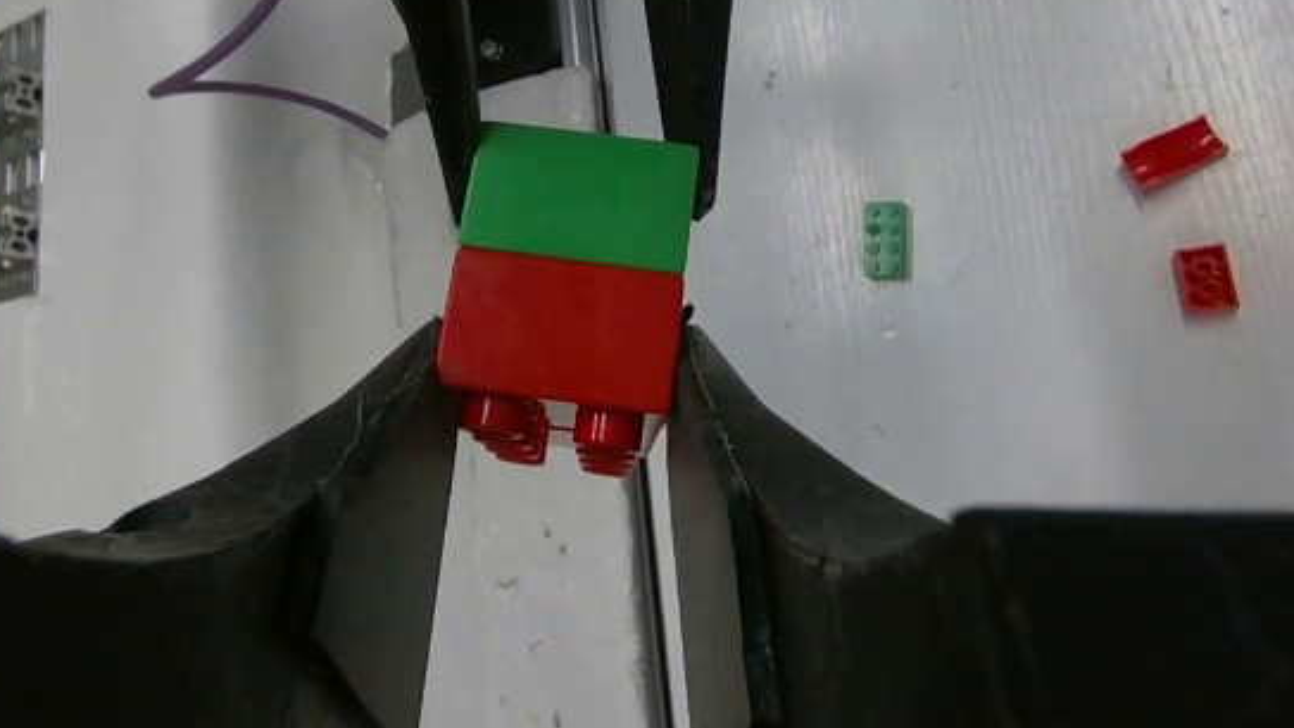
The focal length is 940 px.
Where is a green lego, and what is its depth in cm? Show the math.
Position in the image: (605, 198)
Edge pixels: (472, 182), (691, 210)
Size in the image = √((691 - 472)² + (210 - 182)²) = 221 px
Actual size ≈ 3.2 cm
Depth = focal length · actual size / size in the image = 940 · 3.2 / 221 = 13.6 cm
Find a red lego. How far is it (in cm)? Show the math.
Position in the image: (1207, 286)
Edge pixels: (1199, 247), (1212, 315)
Size in the image = √((1212 - 1199)² + (315 - 247)²) = 69 px
Actual size ≈ 2.5 cm
Depth = focal length · actual size / size in the image = 940 · 2.5 / 69 = 34.1 cm
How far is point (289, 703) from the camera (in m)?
0.069
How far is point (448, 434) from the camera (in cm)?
13.1
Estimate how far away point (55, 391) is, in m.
0.693
